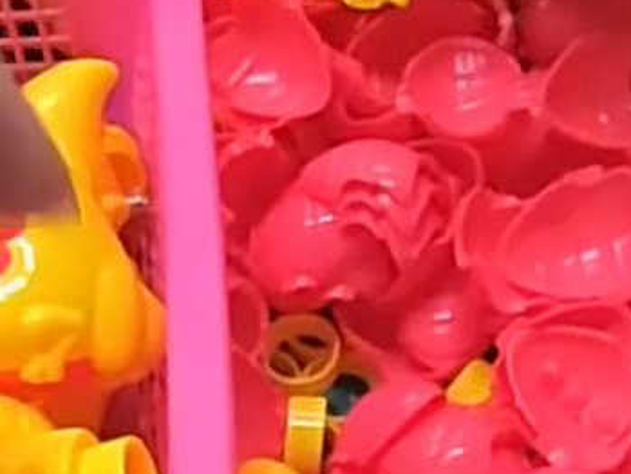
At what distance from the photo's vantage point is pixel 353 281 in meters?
0.405

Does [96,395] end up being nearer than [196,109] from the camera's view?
No

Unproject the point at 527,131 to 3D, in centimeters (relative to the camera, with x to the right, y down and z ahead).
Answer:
(6.5, -3.3, 41.0)

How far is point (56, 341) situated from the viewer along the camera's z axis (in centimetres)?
33.6

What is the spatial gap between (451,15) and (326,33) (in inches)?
1.58

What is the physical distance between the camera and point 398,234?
38.9 centimetres

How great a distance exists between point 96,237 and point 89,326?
0.023 m

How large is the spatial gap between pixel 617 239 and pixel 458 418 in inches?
2.75

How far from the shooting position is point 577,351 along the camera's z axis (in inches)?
14.84

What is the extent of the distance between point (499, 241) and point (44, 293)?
0.445ft

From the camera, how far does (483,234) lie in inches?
15.53

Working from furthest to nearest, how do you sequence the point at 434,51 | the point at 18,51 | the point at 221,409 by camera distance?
the point at 18,51 → the point at 434,51 → the point at 221,409

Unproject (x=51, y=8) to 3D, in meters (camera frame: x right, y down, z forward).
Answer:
(-0.092, -0.080, 0.471)

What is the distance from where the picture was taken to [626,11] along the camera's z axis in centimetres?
42.1

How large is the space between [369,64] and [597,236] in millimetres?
92

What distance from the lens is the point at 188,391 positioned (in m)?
0.334

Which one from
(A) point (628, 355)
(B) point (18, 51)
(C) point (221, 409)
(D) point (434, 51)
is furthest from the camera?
(B) point (18, 51)

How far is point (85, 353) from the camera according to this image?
0.345 metres

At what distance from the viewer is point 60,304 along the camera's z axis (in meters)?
0.337

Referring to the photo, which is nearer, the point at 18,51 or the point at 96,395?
the point at 96,395

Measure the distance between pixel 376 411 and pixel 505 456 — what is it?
0.041m

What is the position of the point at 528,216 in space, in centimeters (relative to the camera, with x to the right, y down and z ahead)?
(6.3, -0.6, 39.3)

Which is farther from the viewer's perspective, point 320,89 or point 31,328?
point 320,89
